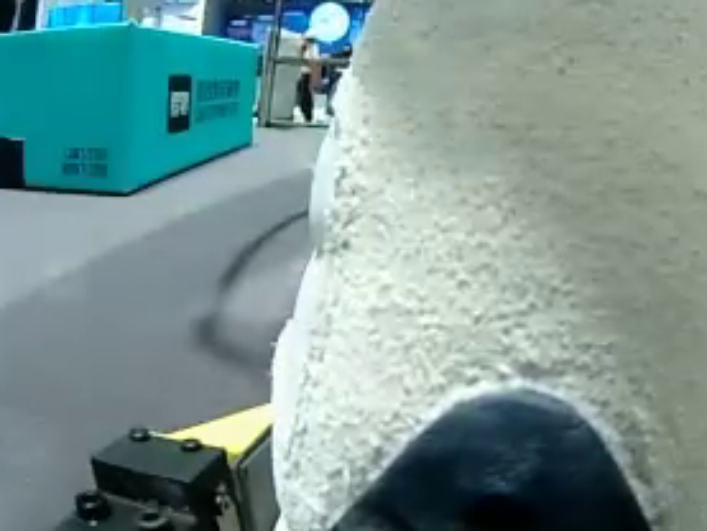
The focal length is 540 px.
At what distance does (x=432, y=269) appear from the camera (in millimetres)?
59

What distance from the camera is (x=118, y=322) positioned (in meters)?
0.220

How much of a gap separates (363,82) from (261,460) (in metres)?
0.066

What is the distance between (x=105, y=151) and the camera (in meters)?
0.421

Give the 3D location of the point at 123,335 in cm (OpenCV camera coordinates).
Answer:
(-9.7, 3.0, 21.0)

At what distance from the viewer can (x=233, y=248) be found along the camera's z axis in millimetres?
323

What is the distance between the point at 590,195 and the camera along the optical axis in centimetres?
5.4

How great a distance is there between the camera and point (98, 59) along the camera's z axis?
395 millimetres

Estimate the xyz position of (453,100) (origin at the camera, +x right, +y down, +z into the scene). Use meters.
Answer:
(0.011, -0.019, 0.059)

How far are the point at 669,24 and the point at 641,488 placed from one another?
0.182 feet

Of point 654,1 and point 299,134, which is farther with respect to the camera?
point 299,134

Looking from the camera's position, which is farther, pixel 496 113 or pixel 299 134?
pixel 299 134

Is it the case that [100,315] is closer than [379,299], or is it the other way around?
[379,299]

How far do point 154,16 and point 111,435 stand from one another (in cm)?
600.5

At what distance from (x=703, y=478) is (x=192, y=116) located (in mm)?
564

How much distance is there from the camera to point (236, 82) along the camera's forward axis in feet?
2.142

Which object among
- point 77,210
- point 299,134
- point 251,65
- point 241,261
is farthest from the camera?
point 299,134

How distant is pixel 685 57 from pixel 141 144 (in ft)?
1.509

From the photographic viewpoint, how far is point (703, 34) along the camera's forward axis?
51 millimetres

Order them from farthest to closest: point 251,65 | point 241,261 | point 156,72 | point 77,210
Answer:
point 251,65, point 156,72, point 77,210, point 241,261

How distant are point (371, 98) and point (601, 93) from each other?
0.090ft

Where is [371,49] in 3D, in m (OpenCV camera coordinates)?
(0.001, -0.027, 0.064)

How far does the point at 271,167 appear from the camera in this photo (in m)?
0.589
